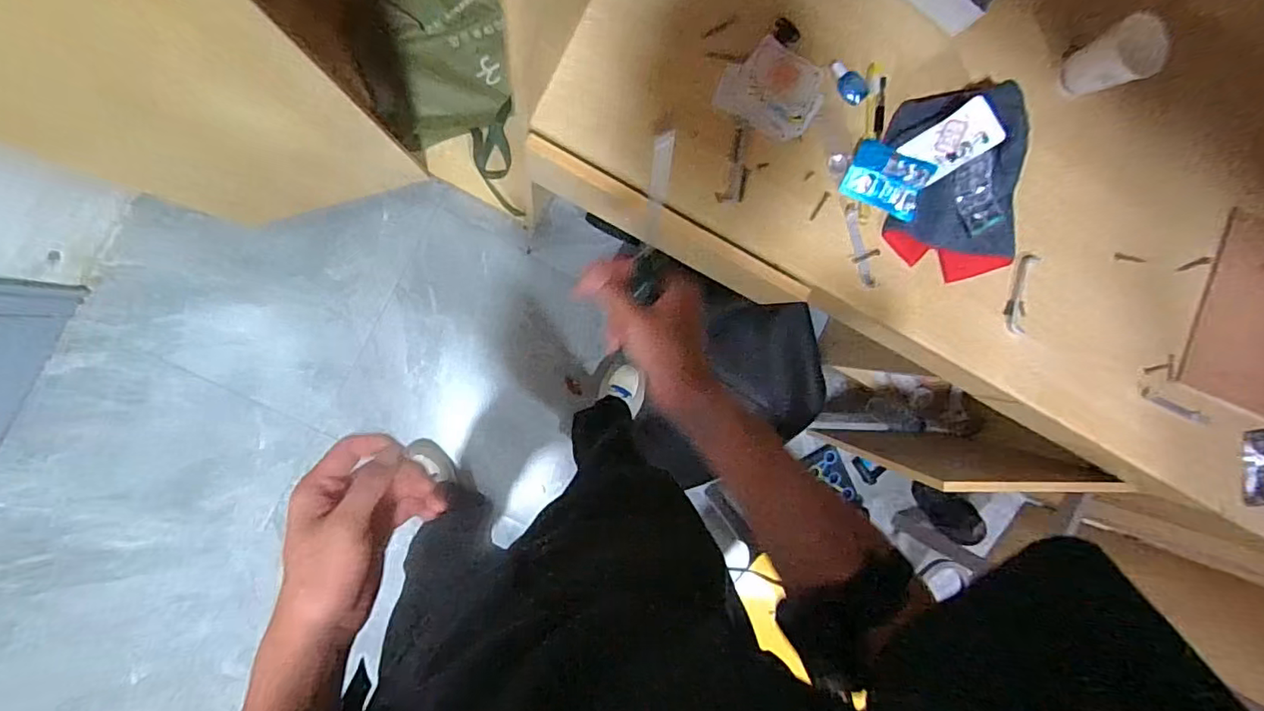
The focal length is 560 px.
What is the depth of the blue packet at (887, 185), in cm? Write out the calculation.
Edge pixels: (849, 162), (920, 193)
Actual size ≈ 9.3 cm
Size in the image = √((920 − 849)² + (193 − 162)²) = 77 px
Depth = focal length × actual size / size in the image = 560 × 9.3 / 77 = 67.6 cm
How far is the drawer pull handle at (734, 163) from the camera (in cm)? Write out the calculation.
Edge pixels: (745, 127), (724, 202)
Actual size ≈ 9.2 cm
Size in the image = √((745 − 724)² + (202 − 127)²) = 78 px
Depth = focal length × actual size / size in the image = 560 × 9.2 / 78 = 66.1 cm
